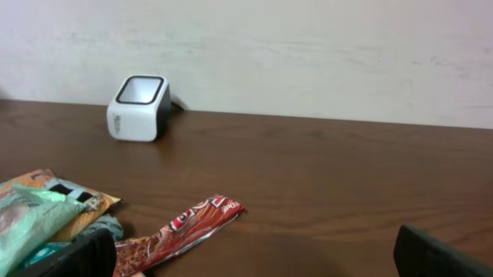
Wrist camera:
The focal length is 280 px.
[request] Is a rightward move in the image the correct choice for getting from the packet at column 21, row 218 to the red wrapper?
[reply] Yes.
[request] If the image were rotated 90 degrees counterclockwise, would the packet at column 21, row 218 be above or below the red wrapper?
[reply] Below.
